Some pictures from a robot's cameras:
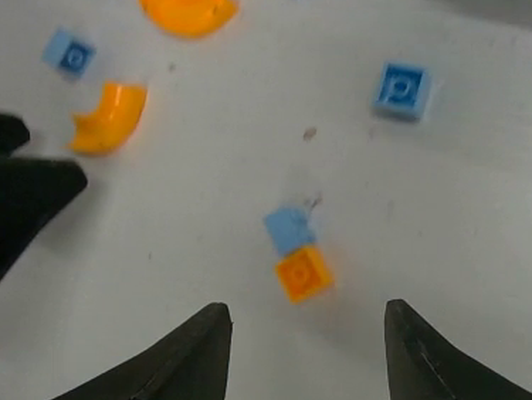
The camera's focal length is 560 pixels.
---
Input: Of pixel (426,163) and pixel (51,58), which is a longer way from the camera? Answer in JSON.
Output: {"result": "pixel (51,58)"}
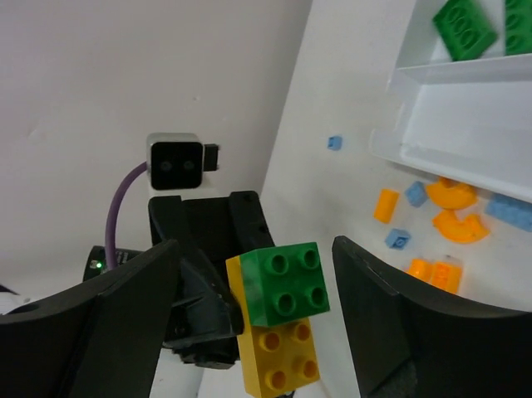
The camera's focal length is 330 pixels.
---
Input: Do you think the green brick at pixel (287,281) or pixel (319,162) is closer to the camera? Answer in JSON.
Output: {"result": "green brick at pixel (287,281)"}
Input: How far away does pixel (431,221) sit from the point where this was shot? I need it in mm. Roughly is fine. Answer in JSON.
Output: {"result_mm": 274}
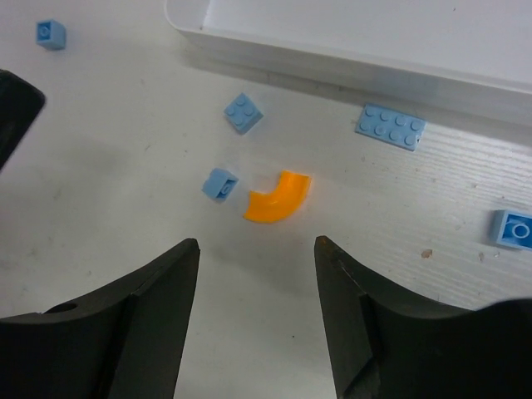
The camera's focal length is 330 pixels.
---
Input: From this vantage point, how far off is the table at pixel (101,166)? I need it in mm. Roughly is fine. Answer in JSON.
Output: {"result_mm": 229}
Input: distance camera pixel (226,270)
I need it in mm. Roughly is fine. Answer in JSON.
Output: {"result_mm": 199}
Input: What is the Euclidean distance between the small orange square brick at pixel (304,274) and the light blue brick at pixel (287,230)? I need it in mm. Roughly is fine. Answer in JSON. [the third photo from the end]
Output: {"result_mm": 17}
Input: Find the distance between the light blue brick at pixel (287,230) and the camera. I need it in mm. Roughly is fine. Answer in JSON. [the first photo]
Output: {"result_mm": 201}
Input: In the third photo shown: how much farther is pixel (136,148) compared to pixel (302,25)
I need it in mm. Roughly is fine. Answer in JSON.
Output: {"result_mm": 36}
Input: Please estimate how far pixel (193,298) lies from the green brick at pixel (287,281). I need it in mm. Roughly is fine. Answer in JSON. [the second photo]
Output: {"result_mm": 73}
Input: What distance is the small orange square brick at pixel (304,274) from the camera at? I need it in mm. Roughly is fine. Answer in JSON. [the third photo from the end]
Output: {"result_mm": 201}
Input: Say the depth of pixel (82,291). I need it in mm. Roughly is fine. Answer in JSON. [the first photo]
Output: {"result_mm": 256}
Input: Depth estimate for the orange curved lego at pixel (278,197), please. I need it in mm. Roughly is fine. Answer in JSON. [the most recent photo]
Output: {"result_mm": 186}
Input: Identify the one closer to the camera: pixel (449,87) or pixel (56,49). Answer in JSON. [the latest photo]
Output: {"result": "pixel (449,87)"}
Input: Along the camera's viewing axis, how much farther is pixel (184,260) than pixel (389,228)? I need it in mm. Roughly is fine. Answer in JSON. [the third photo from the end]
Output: {"result_mm": 35}
